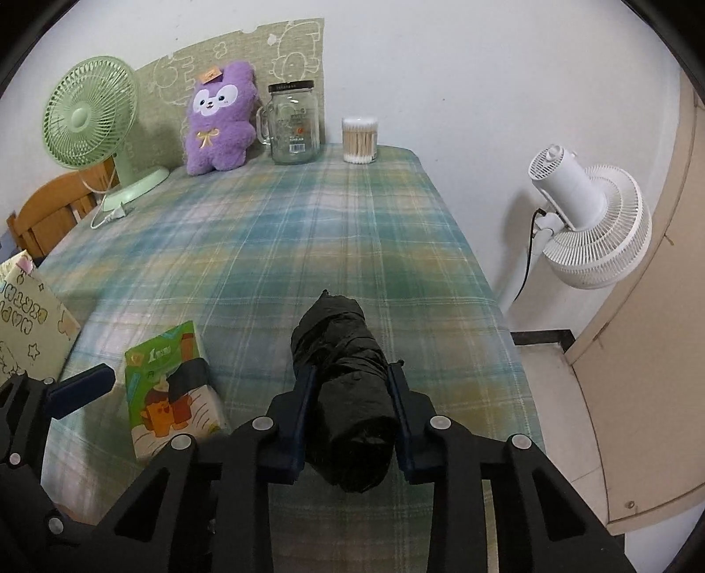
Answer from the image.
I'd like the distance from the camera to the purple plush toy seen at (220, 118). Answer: 34.1 cm.
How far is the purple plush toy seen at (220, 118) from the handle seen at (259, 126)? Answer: 8.9 cm.
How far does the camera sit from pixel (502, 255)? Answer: 66.0 cm.
